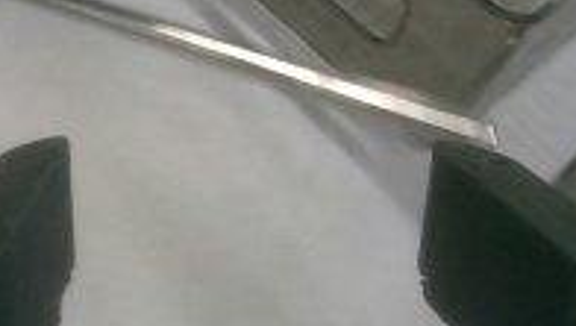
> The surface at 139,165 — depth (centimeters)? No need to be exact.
24 cm.
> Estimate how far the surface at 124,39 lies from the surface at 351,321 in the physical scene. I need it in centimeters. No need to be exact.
14 cm.
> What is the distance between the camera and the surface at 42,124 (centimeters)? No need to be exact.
24 cm.
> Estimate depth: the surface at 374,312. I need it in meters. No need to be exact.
0.22 m.
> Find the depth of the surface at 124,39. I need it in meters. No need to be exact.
0.26 m.
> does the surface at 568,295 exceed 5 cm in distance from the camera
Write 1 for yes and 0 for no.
1
